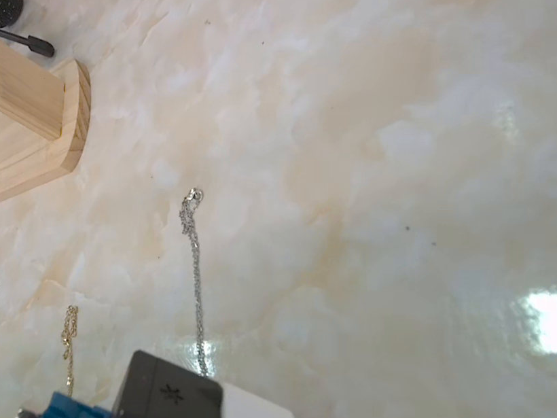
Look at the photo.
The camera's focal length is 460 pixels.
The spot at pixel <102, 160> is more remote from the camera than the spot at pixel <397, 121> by 78 millimetres.
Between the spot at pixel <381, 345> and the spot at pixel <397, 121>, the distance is 89 millimetres.
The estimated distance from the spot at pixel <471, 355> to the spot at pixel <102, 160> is 234 millimetres.
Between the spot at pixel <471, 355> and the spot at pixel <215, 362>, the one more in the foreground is the spot at pixel <471, 355>.
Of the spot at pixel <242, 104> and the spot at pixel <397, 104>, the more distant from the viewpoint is the spot at pixel <242, 104>.
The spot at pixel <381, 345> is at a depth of 198 millimetres.
